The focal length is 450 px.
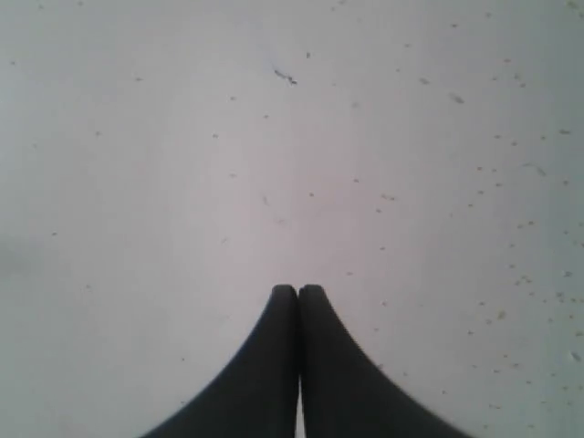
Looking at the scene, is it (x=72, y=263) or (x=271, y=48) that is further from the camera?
(x=72, y=263)

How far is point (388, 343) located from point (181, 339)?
12.5cm

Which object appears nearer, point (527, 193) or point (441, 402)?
point (527, 193)

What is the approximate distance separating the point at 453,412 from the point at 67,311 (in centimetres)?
24.2

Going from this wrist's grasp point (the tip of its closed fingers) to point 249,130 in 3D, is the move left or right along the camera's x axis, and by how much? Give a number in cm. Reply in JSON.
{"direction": "left", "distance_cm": 2.5}

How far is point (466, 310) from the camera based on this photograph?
24.4 cm

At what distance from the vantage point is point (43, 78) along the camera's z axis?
270 mm

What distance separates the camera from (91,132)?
269 millimetres

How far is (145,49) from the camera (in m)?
0.256

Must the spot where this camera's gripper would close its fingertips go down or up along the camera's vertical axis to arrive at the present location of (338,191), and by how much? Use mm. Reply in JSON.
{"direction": "up", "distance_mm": 36}

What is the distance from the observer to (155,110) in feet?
0.852

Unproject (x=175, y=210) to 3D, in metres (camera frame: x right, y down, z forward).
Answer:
(-0.068, 0.007, 0.266)

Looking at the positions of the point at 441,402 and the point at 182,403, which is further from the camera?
the point at 182,403

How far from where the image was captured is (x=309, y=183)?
0.249 m

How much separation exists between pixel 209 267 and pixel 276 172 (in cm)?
7.1

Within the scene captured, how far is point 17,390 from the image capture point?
0.306 m

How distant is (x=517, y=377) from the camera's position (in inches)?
9.60

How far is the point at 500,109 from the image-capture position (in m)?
0.227

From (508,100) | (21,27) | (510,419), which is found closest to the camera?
(508,100)

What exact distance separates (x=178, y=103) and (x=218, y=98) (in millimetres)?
24

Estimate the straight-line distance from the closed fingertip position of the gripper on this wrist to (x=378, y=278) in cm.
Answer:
13.9

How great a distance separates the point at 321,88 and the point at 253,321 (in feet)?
0.458

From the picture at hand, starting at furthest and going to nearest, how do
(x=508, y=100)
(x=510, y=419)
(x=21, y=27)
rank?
(x=21, y=27)
(x=510, y=419)
(x=508, y=100)

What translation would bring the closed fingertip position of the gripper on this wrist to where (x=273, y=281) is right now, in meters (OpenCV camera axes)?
(-0.012, 0.016, 0.141)

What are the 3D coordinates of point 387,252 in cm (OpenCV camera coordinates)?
(5.3, 2.9, 24.7)

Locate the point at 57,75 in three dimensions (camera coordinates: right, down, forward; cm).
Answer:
(-13.8, -7.3, 26.8)

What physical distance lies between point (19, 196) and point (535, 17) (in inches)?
12.09
